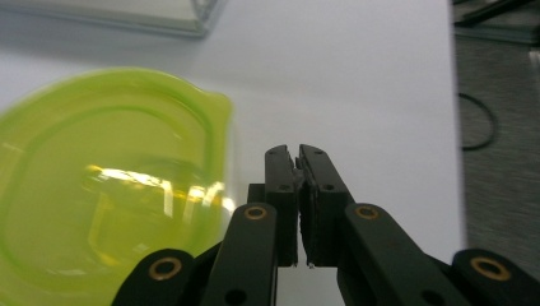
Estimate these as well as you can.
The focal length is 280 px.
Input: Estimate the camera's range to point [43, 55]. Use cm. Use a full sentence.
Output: The distance from the camera to point [43, 55] is 21.6 cm.
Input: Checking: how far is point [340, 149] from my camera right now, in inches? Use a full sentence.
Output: Measured from the camera, point [340, 149] is 6.7 in away.
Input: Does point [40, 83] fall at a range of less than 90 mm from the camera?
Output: no
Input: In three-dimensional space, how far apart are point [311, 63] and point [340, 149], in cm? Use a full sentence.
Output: The Euclidean distance from point [311, 63] to point [340, 149] measures 7.3 cm.
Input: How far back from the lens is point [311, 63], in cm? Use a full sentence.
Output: Point [311, 63] appears at a camera distance of 20.3 cm.
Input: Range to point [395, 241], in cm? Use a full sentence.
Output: From the lens, point [395, 241] is about 6.3 cm away.
